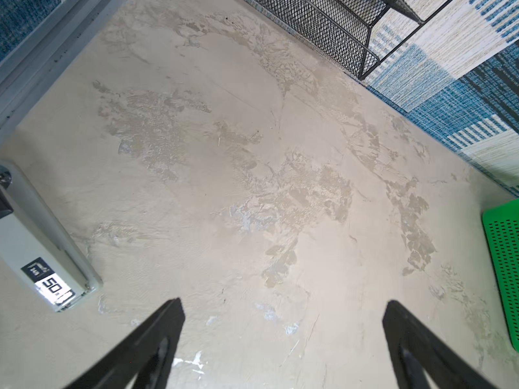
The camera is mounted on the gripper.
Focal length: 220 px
Prompt: Question for the scene: gripper goes 33 mm ahead in its facing direction — is the white labelled box @ x=41, y=249 still beyond it?
1: Yes
2: No
Response: 1: Yes

Prompt: Do I correct left or right to get aligned with the white labelled box @ x=41, y=249?
1: right
2: left
Response: 2: left

